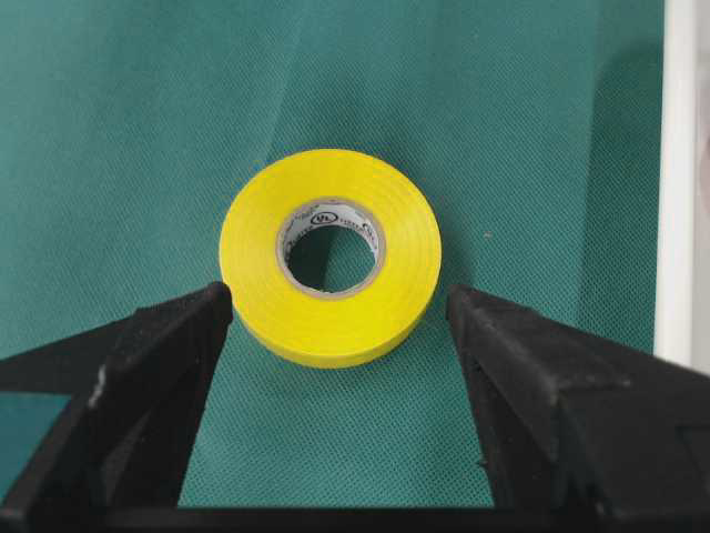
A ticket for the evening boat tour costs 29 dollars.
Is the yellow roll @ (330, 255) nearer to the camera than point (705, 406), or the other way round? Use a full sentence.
The nearer to the camera, of point (705, 406) and the yellow roll @ (330, 255), is point (705, 406).
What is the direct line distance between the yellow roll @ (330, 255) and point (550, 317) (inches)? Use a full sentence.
Point (550, 317) lies at a distance from the yellow roll @ (330, 255) of about 3.2 inches.
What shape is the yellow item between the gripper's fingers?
A round ring
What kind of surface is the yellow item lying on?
A dark green, fabric-like surface
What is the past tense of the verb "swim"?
Swam
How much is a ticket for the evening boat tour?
29 dollars
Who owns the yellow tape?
I can't tell from the photo who owns it.
